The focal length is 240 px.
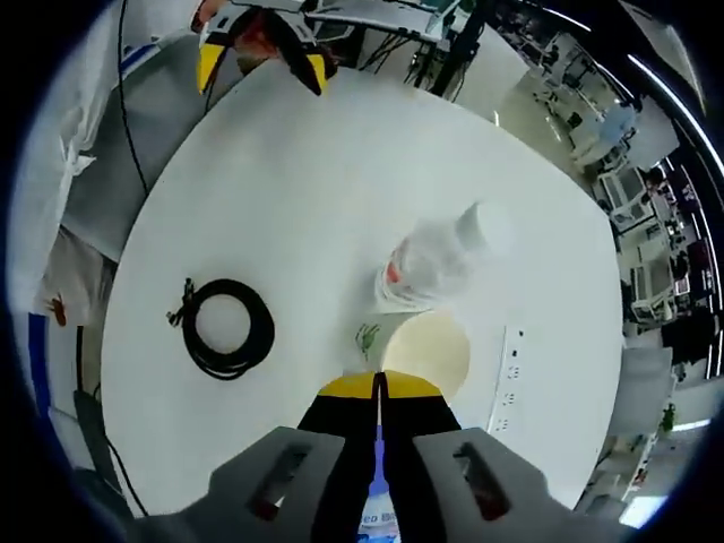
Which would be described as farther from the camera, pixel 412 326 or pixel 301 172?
pixel 301 172

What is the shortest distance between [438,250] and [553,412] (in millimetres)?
427

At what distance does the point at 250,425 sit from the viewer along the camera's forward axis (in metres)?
0.190

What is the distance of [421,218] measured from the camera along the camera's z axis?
317mm

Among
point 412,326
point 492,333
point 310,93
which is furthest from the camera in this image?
point 310,93

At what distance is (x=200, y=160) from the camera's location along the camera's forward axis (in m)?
0.262

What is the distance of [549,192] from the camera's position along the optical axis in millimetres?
441

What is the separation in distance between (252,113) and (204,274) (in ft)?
0.915

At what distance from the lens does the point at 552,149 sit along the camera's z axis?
7.037 ft

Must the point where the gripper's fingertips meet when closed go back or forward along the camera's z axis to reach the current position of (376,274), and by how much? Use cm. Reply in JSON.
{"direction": "forward", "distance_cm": 14.9}

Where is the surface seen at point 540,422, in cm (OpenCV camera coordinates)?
(28.7, 27.6, 27.0)

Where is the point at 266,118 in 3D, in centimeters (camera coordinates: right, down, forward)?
(-17.8, -24.0, 31.0)

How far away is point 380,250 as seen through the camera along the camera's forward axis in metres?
0.288

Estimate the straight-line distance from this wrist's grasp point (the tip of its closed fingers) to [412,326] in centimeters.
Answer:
2.3

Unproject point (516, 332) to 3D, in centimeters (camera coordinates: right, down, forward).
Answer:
(21.3, 10.2, 30.4)

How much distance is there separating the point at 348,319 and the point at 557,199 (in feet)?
1.823

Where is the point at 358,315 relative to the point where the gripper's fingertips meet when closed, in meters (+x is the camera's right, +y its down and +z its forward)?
(-0.030, 0.001, 0.131)

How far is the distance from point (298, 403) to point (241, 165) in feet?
1.016

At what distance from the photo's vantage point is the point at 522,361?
0.293 metres

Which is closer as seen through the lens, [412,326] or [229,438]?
[412,326]

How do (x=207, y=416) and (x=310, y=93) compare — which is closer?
(x=207, y=416)

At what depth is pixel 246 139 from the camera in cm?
29.0

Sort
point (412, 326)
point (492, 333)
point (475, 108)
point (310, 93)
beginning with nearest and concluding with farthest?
point (412, 326) < point (492, 333) < point (310, 93) < point (475, 108)

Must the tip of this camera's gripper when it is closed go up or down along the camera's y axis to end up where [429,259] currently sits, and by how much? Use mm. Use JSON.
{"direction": "up", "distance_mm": 58}

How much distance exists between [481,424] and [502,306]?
176mm

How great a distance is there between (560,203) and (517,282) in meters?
0.316

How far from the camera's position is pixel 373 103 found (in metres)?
0.374
